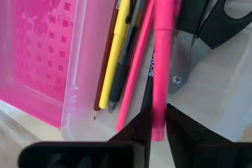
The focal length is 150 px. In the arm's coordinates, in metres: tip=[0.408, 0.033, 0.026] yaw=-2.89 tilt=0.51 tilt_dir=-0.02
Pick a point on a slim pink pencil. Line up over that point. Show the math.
Slim pink pencil: pixel (138, 65)
Spot straight below the gripper: (158, 110)
Gap right in the image ≈ -0.026 m
Gap up in the image ≈ 0.029 m
Image right, in the arm's axes = (cos(yaw), sin(yaw)) = (cos(-2.89), sin(-2.89)) = (-0.969, -0.249)
Image up, in the arm's axes = (-sin(yaw), cos(yaw)) = (0.249, -0.969)
Move = gap right · image right + gap up · image up = -0.026 · (-0.969, -0.249) + 0.029 · (0.249, -0.969) = (0.032, -0.022) m
Goal = tip + move = (0.408, 0.033) + (0.032, -0.022) = (0.440, 0.011) m
Length of the move = √(0.032² + (-0.022)²) = 0.039 m
Lined up to begin with (within 0.02 m)? 0.039 ≥ 0.02, so no
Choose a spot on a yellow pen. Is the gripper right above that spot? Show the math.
Yellow pen: pixel (115, 55)
Spot straight below the gripper: (158, 110)
Gap right in the image ≈ -0.045 m
Gap up in the image ≈ 0.037 m
Image right, in the arm's axes = (cos(yaw), sin(yaw)) = (cos(-2.89), sin(-2.89)) = (-0.969, -0.249)
Image up, in the arm's axes = (-sin(yaw), cos(yaw)) = (0.249, -0.969)
Move = gap right · image right + gap up · image up = -0.045 · (-0.969, -0.249) + 0.037 · (0.249, -0.969) = (0.053, -0.025) m
Goal = tip + move = (0.408, 0.033) + (0.053, -0.025) = (0.461, 0.008) m
Length of the move = √(0.053² + (-0.025)²) = 0.059 m
Lined up (within 0.02 m)? 0.059 ≥ 0.02, so no
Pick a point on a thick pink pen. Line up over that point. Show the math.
Thick pink pen: pixel (160, 55)
Spot straight below the gripper: (158, 110)
Gap right in the image ≈ 0.004 m
Gap up in the image ≈ 0.039 m
Image right, in the arm's axes = (cos(yaw), sin(yaw)) = (cos(-2.89), sin(-2.89)) = (-0.969, -0.249)
Image up, in the arm's axes = (-sin(yaw), cos(yaw)) = (0.249, -0.969)
Move = gap right · image right + gap up · image up = 0.004 · (-0.969, -0.249) + 0.039 · (0.249, -0.969) = (0.006, -0.039) m
Goal = tip + move = (0.408, 0.033) + (0.006, -0.039) = (0.414, -0.006) m
Length of the move = √(0.006² + (-0.039)²) = 0.039 m
Lined up to begin with (within 0.02 m)? 0.039 ≥ 0.02, so no
